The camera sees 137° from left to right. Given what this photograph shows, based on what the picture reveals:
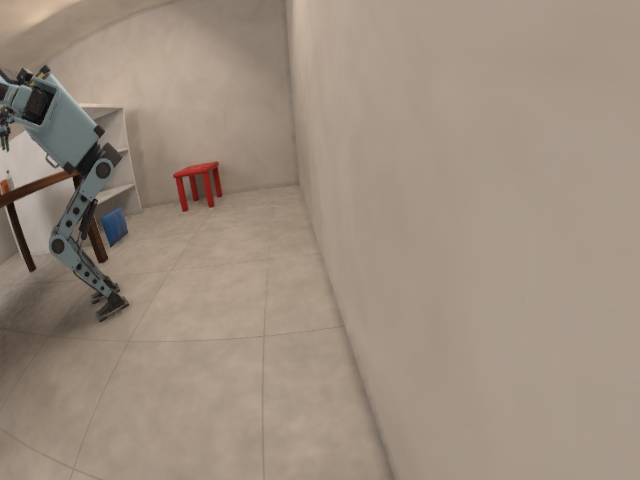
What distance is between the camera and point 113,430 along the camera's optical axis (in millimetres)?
487

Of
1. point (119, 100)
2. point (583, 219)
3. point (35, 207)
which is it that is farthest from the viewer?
point (119, 100)

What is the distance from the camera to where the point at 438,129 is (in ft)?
0.726

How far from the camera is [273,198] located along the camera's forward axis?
2643 mm

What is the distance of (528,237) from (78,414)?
1.176 m

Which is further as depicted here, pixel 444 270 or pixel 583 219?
pixel 444 270

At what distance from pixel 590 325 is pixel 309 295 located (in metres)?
1.084

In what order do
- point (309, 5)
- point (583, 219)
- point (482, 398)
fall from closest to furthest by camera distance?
point (583, 219) → point (482, 398) → point (309, 5)

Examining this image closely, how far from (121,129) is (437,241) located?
11.010 ft

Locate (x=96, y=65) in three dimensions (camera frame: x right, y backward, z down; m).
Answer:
(-2.853, -2.016, -2.227)

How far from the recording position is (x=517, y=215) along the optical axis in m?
0.143

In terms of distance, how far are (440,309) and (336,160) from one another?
569 millimetres

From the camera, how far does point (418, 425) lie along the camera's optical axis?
0.317 m

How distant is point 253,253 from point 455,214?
1421 mm

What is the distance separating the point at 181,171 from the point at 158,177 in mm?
746

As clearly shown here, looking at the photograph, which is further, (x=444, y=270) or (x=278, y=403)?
(x=278, y=403)

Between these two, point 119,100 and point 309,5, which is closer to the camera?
point 309,5

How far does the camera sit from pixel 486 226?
7.00 inches

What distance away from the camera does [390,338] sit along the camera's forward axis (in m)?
0.438

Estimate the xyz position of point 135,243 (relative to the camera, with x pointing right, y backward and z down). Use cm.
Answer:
(-152.0, -183.6, 2.9)

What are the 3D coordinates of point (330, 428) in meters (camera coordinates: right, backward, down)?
(0.027, -0.574, 0.490)

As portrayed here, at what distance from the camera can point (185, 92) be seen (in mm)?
2458

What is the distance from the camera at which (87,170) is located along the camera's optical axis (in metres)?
0.840
